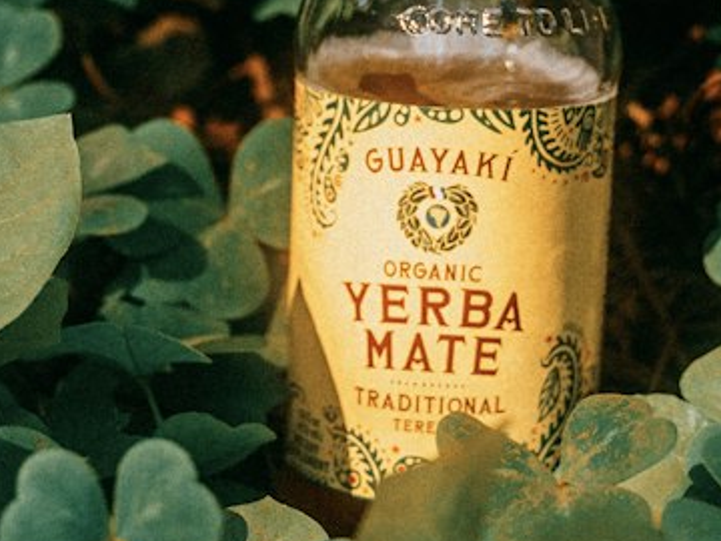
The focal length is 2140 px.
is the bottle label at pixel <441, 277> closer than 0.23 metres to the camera no
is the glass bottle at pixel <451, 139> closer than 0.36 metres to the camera no
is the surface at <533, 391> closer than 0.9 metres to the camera yes
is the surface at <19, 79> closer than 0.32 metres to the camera no
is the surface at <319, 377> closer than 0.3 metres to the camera no
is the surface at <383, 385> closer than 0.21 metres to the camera no
